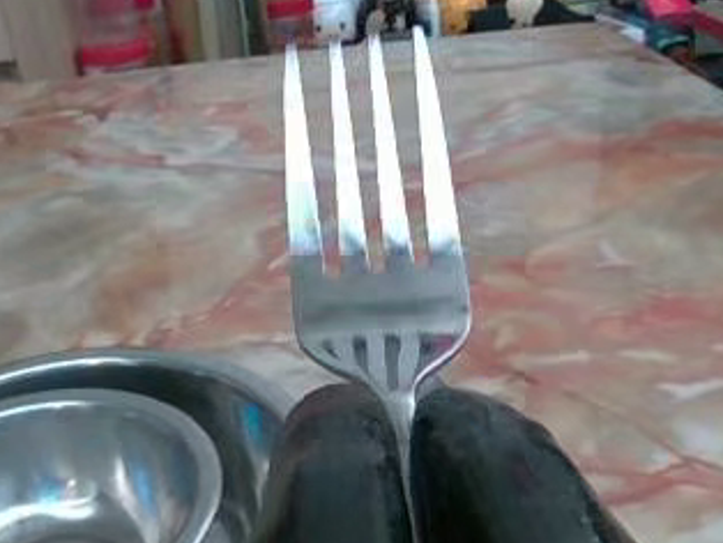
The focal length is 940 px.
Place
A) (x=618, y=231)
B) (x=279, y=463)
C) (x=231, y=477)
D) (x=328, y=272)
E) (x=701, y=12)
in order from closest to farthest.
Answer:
(x=279, y=463) < (x=328, y=272) < (x=231, y=477) < (x=618, y=231) < (x=701, y=12)

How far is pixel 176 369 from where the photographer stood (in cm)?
32.2

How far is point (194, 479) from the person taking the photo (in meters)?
0.276

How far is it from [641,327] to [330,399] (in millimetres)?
344

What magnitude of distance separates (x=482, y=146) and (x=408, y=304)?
54.8 cm

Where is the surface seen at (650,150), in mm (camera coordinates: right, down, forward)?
(185, -75, 623)

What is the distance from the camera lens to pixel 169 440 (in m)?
0.295

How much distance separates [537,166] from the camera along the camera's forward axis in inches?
23.97

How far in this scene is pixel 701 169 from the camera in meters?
0.586

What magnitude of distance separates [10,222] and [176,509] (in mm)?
375

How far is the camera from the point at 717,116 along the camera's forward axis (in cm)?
67.5

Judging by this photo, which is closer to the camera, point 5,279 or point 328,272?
point 328,272

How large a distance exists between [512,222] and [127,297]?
21.6 centimetres

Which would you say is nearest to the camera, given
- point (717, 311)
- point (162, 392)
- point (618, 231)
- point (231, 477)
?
point (231, 477)

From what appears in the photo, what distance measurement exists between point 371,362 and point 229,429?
0.188 m

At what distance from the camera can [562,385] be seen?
37.8 cm

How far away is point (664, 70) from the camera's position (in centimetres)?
80.2

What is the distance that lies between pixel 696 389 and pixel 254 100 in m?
0.539

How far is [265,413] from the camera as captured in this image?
29.1 cm

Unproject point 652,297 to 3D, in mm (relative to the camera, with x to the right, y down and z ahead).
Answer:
(133, 14, 439)

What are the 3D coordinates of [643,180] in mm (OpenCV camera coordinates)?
(166, -52, 574)

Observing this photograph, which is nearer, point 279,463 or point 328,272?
point 279,463
